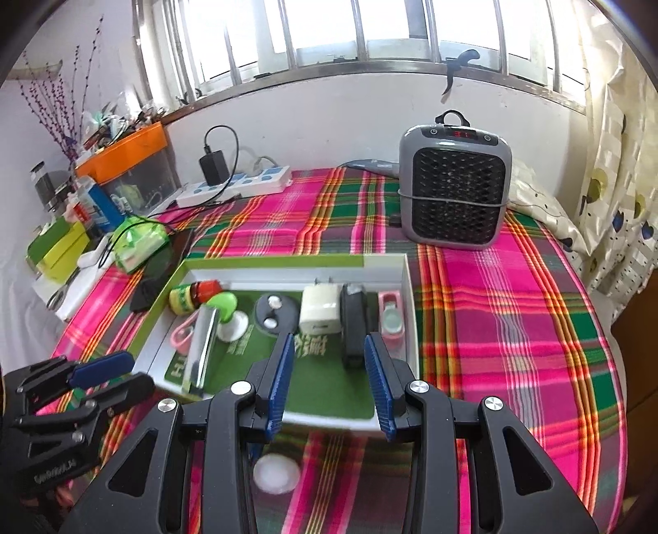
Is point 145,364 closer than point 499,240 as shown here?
Yes

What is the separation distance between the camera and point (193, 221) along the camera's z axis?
407 millimetres

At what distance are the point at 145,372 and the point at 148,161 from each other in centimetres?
54.2

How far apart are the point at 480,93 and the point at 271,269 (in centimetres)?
47.4

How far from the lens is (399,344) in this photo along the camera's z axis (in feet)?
0.59

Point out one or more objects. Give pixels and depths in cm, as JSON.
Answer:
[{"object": "plaid cloth", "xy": [514, 308], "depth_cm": 18.8}, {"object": "white cap", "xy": [276, 473], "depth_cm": 11.5}, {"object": "grey heater", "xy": [455, 187], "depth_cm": 20.5}, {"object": "tray", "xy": [406, 295], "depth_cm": 19.3}]

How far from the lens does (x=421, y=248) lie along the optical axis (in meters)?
0.26

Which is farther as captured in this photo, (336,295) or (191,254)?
(191,254)

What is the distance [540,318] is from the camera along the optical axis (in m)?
0.17

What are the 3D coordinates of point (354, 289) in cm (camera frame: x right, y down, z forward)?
(2.2, 1.1, 19.9)

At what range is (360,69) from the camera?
34.6 centimetres

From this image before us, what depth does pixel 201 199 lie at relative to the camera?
0.45 meters

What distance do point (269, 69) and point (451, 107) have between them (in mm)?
391

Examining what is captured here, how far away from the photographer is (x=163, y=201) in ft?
1.82

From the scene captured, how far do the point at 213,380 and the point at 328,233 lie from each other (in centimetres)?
20.2

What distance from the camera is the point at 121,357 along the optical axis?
0.13 metres

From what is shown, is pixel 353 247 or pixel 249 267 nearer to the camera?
pixel 249 267

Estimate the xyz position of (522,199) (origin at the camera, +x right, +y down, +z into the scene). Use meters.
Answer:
(0.294, -0.115, 0.286)
